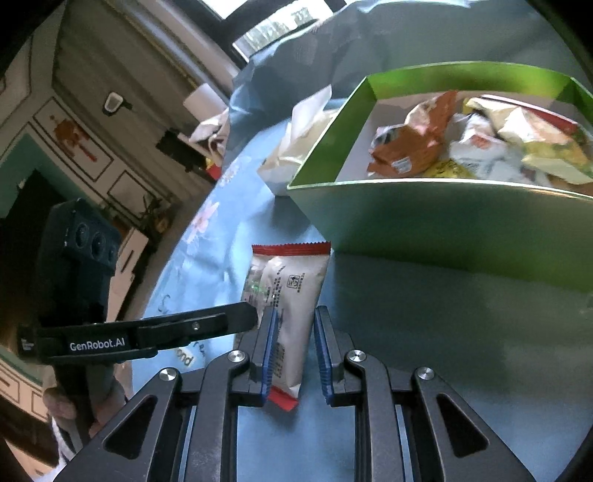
- For this image, is the camera closer to the surface at x=458, y=154 or not, when compared with the surface at x=387, y=96? (yes/no)
- Yes
- how about the surface at x=323, y=428, is it farther than 200 mm from the camera
(yes/no)
- No
- how far away is the surface at x=335, y=93 from the camera in this shot
Measure in mm. Tell me briefly.
- Somewhere near 366 mm.
- Tell me how far into the scene the surface at x=140, y=331 sits, measured from the camera. Measure in mm. Tell me briefly.
- Approximately 80 mm.
- Which of these is closer to the viewer: the surface at x=230, y=151 or the surface at x=264, y=441? Answer in a sentence.
- That would be the surface at x=264, y=441.
- Please determine how far apart the surface at x=458, y=154 and the surface at x=230, y=151 are. Measure in mm. Answer in a sentence.
- The distance is about 598 mm.
